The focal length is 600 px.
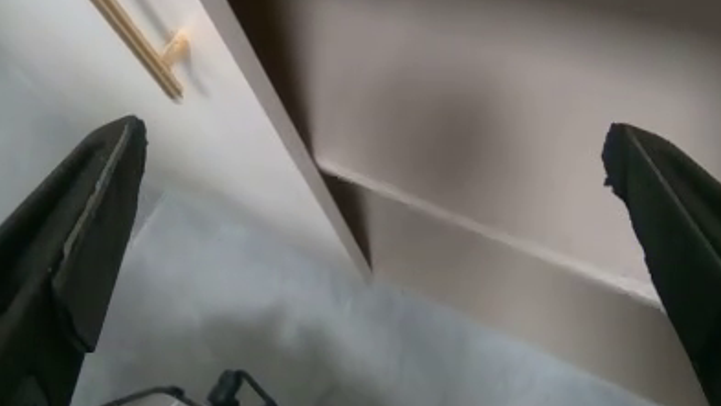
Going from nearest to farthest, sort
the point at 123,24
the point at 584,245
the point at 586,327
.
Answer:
the point at 123,24 < the point at 584,245 < the point at 586,327

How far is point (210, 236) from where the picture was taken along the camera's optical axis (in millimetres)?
1013

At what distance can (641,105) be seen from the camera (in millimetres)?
506

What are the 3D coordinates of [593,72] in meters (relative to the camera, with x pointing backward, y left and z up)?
(-0.523, -0.203, 0.114)

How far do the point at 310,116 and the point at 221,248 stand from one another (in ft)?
1.614

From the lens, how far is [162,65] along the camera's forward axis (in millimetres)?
380

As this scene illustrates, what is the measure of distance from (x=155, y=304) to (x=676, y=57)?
32.79 inches

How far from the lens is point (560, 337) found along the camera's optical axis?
29.18 inches

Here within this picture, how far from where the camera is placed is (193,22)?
1.175ft

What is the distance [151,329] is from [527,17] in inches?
29.90

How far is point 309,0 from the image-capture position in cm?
61.8

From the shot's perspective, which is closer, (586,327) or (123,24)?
(123,24)

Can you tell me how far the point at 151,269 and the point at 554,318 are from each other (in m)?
0.651

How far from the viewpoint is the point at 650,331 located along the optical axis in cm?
72.2

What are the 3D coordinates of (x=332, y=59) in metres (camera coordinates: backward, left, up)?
(-0.587, 0.028, 0.143)

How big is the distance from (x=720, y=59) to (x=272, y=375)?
705 millimetres

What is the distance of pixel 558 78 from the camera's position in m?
0.529

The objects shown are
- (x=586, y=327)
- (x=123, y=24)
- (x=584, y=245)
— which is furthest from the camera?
(x=586, y=327)

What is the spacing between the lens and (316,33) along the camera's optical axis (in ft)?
1.976

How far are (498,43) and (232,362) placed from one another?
636 millimetres

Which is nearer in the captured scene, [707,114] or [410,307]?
[707,114]

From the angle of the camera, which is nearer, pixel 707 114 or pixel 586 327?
pixel 707 114

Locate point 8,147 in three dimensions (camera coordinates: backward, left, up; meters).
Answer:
(-0.764, 0.464, 0.072)
